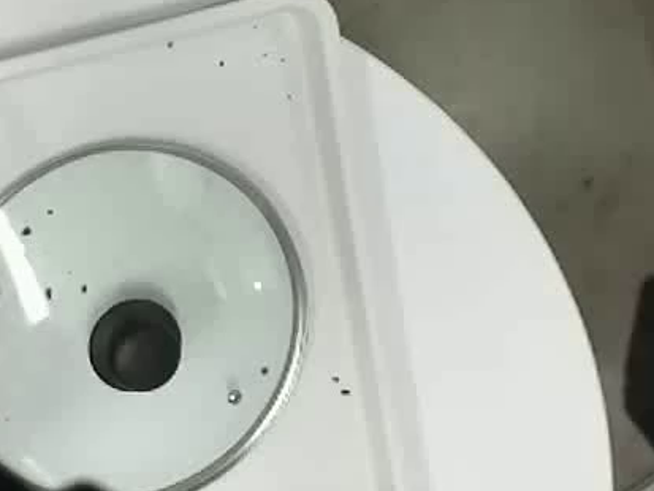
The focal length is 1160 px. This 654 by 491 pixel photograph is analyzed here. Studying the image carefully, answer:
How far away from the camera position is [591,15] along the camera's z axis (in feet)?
5.64

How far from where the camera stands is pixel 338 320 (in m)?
0.81

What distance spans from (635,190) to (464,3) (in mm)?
397

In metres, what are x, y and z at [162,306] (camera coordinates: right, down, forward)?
(-0.107, 0.040, 0.752)

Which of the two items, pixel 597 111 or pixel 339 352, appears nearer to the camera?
pixel 339 352

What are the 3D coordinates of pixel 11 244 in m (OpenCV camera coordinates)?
(-0.195, 0.000, 0.706)

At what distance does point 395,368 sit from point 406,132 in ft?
0.53

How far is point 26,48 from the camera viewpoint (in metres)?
0.69

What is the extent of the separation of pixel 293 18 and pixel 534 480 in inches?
15.11

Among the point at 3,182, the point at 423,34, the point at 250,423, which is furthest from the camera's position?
the point at 423,34

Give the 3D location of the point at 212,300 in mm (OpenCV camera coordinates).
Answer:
(-75, 36, 765)

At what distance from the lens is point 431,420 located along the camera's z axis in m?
0.85

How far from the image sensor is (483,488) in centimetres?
87.8

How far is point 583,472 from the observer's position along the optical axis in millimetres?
910

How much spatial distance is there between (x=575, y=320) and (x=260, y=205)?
0.833 feet

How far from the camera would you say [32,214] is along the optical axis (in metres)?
0.71

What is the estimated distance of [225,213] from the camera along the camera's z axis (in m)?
0.75

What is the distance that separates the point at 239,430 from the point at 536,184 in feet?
3.39

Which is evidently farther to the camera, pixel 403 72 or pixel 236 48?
pixel 403 72

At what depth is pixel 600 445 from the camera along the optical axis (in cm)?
91.3

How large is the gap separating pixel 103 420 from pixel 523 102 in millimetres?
1085

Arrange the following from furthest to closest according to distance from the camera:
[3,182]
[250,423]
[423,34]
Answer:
1. [423,34]
2. [250,423]
3. [3,182]

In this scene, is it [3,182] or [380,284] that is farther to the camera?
[380,284]
